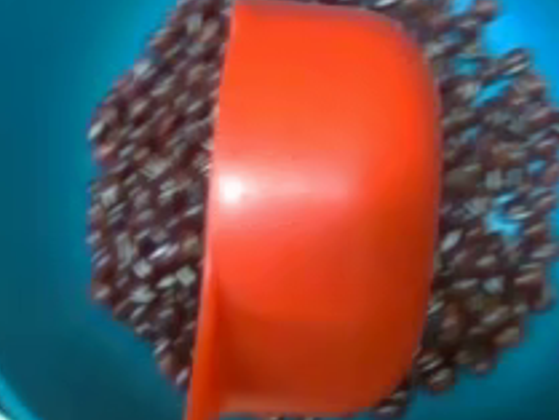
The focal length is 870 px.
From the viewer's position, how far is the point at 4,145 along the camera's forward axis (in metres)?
0.208

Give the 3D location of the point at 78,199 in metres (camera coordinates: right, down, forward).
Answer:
(-0.054, -0.003, 0.229)

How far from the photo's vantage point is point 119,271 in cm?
21.9

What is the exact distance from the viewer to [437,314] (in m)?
0.208

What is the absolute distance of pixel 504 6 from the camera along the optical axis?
225 mm

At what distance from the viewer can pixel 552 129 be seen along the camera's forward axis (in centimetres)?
21.5

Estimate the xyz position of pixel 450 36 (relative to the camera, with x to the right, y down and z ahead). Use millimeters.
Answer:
(42, -43, 225)

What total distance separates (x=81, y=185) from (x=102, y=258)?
0.072 feet

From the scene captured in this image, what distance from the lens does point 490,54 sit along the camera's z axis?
0.224 meters

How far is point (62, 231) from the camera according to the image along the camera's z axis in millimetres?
221

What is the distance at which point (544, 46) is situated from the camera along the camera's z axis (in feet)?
0.723

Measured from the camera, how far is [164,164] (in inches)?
8.70

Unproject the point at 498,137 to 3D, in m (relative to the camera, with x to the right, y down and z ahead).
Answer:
(0.052, -0.017, 0.217)

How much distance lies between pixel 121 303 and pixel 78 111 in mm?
54

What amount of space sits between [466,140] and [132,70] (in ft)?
0.292
